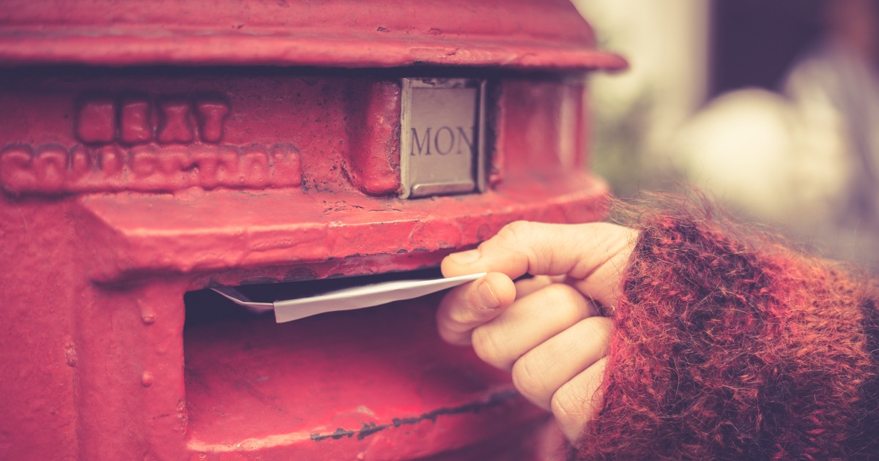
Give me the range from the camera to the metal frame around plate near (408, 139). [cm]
The camera is 50 cm from the metal frame around plate near (408, 139).
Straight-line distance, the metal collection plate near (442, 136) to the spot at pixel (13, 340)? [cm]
They're about 21 cm apart.
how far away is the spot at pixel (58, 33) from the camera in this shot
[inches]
Close to 17 in.
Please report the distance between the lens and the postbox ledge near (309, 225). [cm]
47 cm from the camera.
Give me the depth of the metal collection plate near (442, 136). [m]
The depth is 0.52 m.
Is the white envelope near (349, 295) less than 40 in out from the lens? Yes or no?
yes
